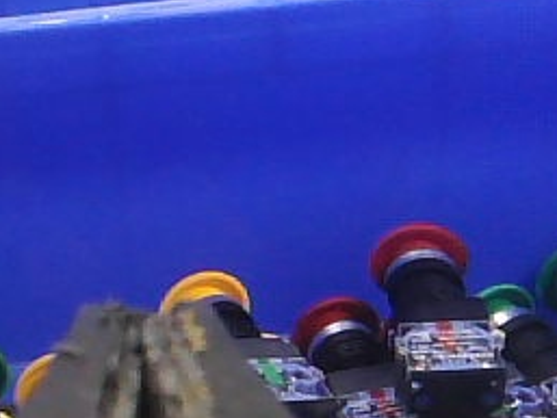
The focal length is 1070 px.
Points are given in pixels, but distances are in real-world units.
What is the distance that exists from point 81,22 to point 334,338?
163 mm

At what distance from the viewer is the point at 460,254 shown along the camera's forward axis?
0.438m

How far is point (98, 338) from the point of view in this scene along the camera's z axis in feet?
0.337

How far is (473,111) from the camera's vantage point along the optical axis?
1.507ft

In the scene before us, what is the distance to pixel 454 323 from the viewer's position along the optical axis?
406 mm

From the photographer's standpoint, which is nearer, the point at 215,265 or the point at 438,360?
the point at 438,360

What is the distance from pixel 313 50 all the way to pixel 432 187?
0.084 meters

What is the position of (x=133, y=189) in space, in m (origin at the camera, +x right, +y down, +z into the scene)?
(-0.060, -0.008, 0.441)

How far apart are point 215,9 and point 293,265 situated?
0.121 m

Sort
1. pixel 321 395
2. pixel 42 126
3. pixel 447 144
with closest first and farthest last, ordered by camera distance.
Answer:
pixel 321 395
pixel 42 126
pixel 447 144

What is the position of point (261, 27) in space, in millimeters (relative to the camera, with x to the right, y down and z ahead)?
(-7, -72, 423)

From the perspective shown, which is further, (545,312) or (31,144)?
(545,312)

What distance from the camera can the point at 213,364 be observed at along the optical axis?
0.321 feet

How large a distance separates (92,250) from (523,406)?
7.03 inches

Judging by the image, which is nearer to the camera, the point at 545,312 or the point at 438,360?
the point at 438,360

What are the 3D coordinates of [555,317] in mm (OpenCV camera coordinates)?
(118, 46, 489)

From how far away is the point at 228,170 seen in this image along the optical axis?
0.447 meters

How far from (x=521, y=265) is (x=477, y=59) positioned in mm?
101

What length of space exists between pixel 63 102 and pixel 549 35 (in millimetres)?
199

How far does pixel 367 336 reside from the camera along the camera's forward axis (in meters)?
0.444

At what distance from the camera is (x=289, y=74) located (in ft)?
1.426

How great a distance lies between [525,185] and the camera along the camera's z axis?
480 millimetres

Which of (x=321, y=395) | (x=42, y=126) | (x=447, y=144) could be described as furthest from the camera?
(x=447, y=144)
